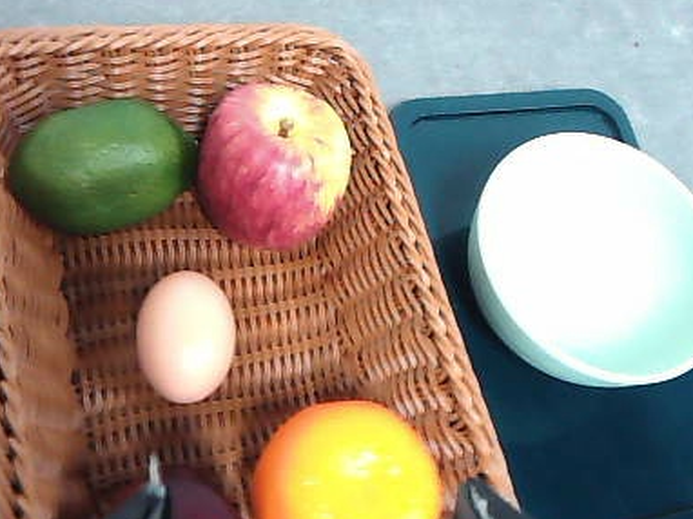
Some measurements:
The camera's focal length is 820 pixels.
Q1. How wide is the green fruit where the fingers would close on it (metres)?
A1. 0.054

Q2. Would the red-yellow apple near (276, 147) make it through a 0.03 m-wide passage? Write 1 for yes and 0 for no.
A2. 0

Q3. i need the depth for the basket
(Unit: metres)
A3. 0.411

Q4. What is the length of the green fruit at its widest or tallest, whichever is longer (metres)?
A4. 0.083

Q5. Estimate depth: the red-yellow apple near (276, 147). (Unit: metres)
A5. 0.359

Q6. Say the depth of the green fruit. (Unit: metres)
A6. 0.354

